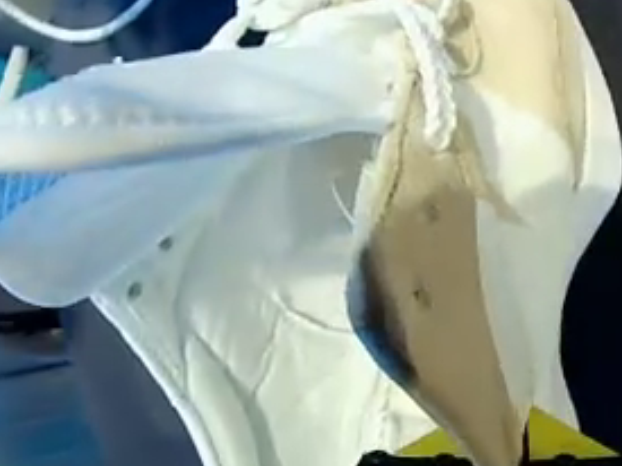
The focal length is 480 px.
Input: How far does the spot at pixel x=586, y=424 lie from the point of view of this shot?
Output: 16.3 cm
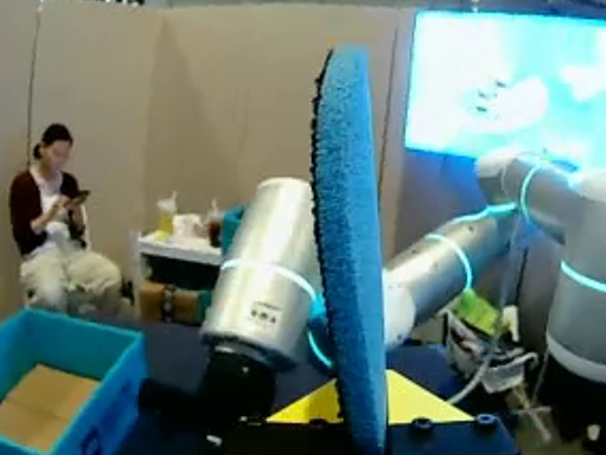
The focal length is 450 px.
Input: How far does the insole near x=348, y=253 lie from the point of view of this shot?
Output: 7.1 cm
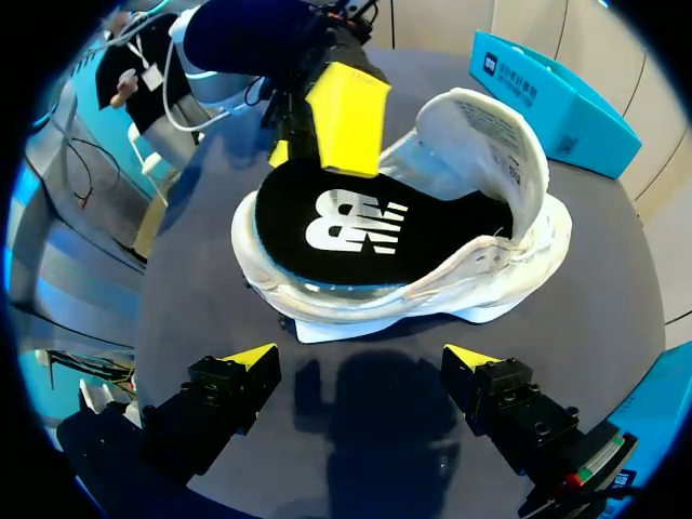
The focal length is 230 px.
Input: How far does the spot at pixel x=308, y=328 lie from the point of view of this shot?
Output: 17.6 cm
